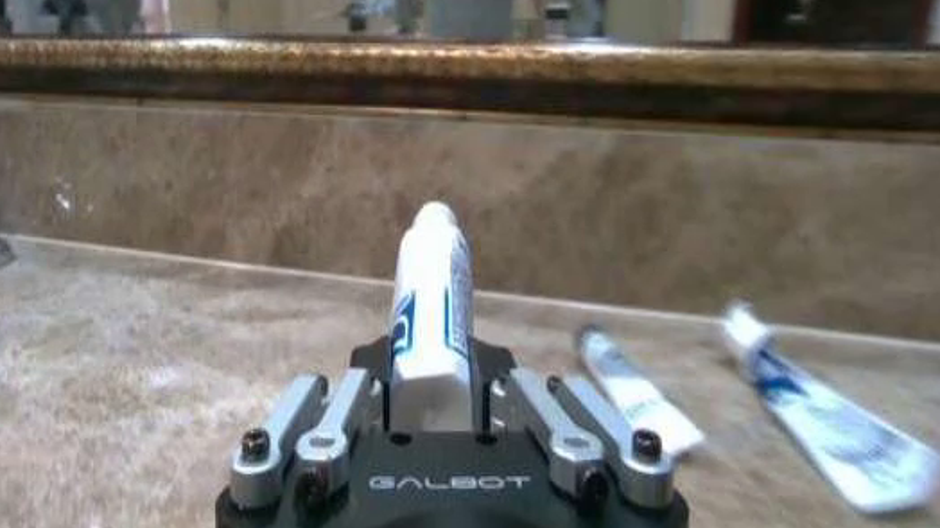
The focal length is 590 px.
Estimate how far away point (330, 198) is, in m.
0.581
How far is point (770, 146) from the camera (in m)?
0.479
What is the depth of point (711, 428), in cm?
38.0
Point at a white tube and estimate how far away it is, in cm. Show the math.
Position in the image: (635, 397)
Endpoints: (580, 342), (687, 450)
Size in the image = √((687 - 580)² + (450 - 342)²) = 152 px
Physical size ≈ 10.1 cm
Depth = focal length · physical size / size in the image = 590 · 10.1 / 152 = 39.2 cm
